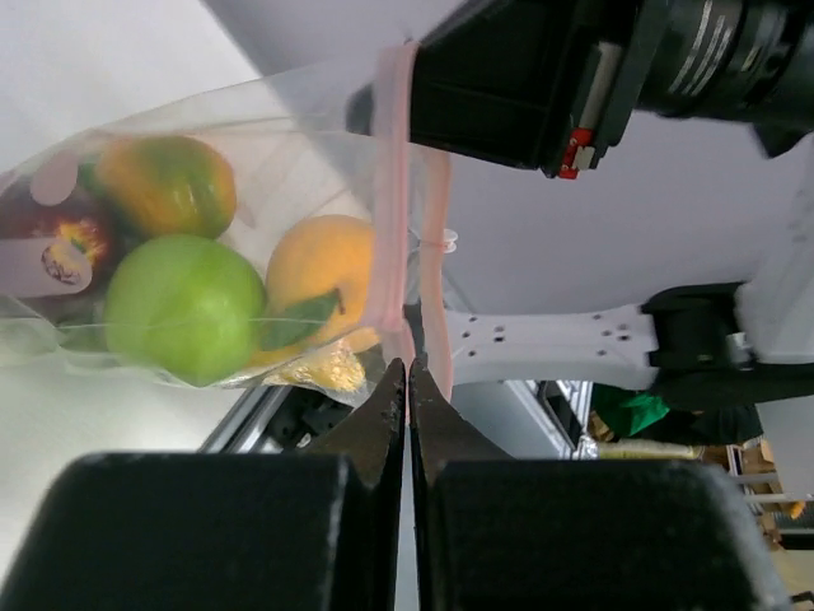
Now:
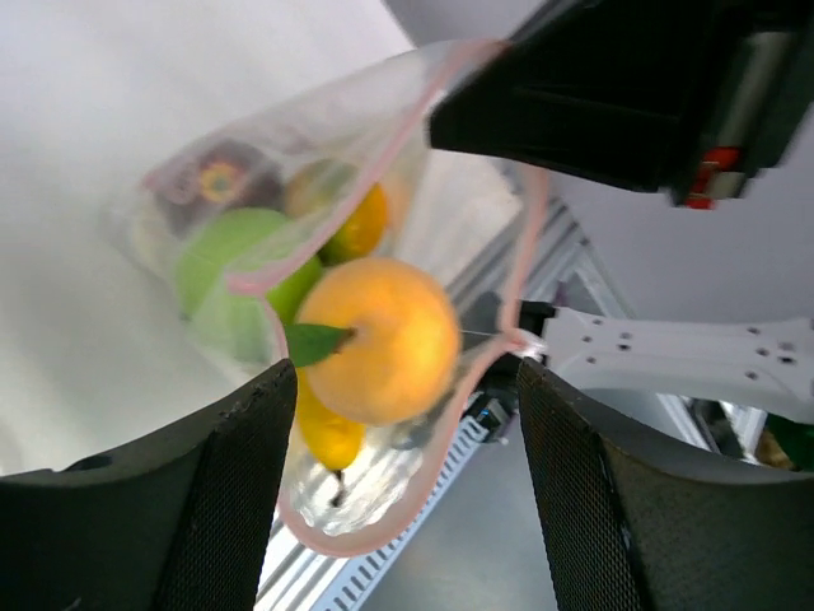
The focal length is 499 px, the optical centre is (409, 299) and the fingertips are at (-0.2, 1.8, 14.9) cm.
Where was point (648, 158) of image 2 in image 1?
[527, 140]
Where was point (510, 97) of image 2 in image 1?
[422, 90]
